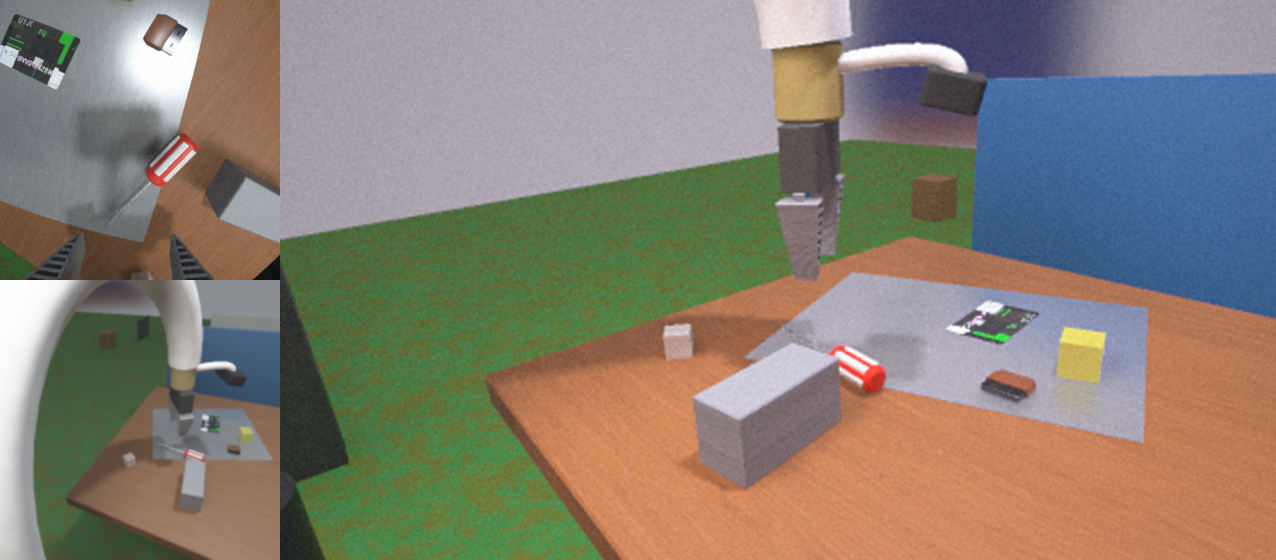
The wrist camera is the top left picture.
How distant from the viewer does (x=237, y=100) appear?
20.1 cm

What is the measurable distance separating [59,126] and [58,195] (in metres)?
0.076

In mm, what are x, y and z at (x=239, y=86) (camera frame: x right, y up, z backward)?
(96, 52, -198)

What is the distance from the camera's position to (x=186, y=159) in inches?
7.54

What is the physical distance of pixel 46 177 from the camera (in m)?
0.224

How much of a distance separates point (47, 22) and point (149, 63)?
0.110 m

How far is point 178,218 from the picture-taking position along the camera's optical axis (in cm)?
23.1

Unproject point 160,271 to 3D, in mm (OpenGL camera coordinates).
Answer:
(27, -168, -250)

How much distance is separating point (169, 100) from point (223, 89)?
2.10 inches

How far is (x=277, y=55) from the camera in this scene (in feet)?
0.618

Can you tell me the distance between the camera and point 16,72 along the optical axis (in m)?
0.200

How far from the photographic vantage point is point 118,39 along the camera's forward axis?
19.1 cm

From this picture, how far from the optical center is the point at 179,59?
19.4cm

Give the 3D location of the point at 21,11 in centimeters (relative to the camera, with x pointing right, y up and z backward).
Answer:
(-12.3, 13.5, -18.5)

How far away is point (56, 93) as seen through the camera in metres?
0.204
